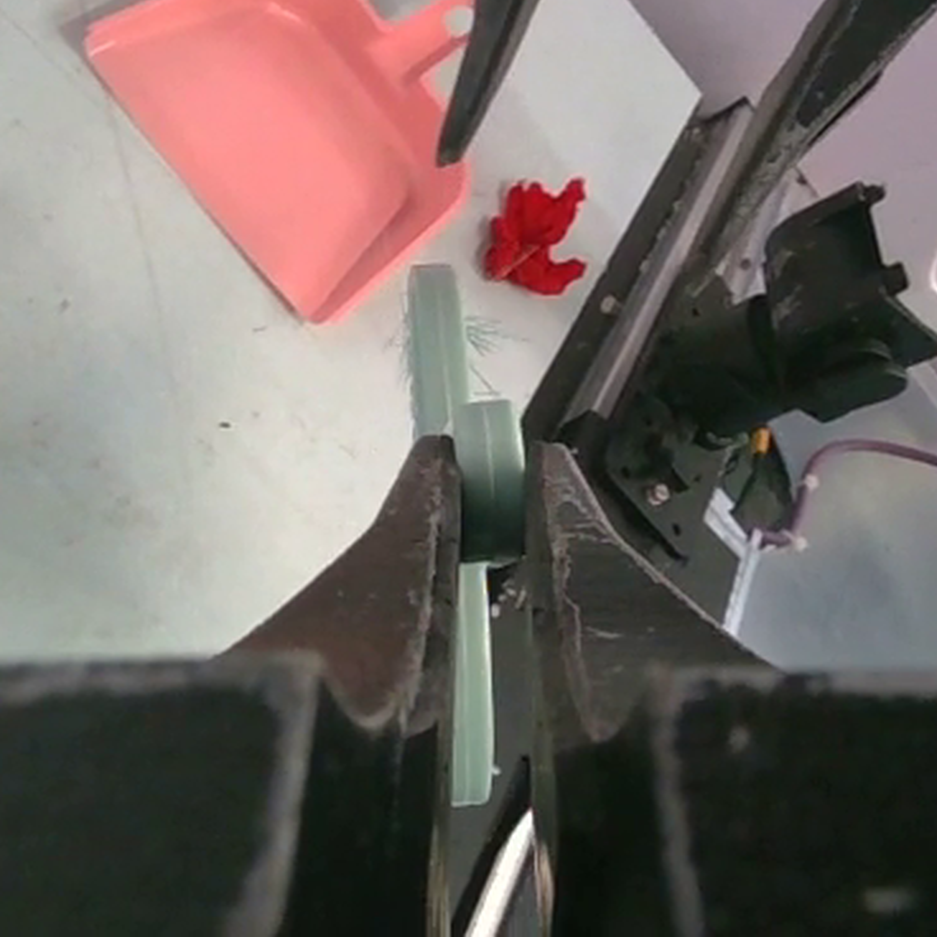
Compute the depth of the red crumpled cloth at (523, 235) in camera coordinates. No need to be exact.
0.54 m
